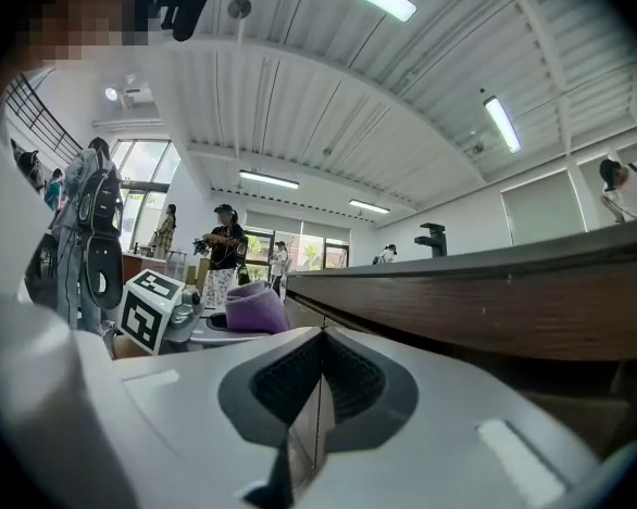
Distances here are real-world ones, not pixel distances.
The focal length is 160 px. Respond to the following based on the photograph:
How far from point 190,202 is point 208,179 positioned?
922 millimetres

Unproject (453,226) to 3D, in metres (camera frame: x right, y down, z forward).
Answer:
(3.196, -0.638, 3.190)

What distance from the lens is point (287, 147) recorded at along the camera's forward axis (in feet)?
8.297

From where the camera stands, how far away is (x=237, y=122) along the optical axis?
1.805 meters

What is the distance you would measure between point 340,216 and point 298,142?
331.1 cm

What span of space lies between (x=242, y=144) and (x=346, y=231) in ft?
13.348

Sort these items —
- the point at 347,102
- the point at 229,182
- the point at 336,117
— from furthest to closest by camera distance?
the point at 229,182, the point at 336,117, the point at 347,102

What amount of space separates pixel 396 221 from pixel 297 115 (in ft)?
14.101

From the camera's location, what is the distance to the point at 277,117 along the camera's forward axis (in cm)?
192.7

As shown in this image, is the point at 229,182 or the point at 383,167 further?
the point at 229,182

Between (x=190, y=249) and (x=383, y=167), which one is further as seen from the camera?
(x=190, y=249)

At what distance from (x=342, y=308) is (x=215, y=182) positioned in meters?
4.826

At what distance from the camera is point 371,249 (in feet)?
19.087

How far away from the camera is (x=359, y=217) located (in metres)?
5.662

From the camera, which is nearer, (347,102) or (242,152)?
(347,102)

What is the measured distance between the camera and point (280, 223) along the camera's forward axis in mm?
4940

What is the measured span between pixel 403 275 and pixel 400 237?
5.270 meters

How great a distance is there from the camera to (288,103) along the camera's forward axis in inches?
66.59

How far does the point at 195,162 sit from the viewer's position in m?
2.687

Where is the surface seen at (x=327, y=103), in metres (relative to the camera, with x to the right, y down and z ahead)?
(0.107, -1.965, 1.670)

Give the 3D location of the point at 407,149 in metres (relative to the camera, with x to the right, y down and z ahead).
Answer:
(1.489, -1.769, 2.261)

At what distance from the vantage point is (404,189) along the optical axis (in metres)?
3.454

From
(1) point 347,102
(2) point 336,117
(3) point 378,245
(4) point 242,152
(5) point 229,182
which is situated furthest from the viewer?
(3) point 378,245
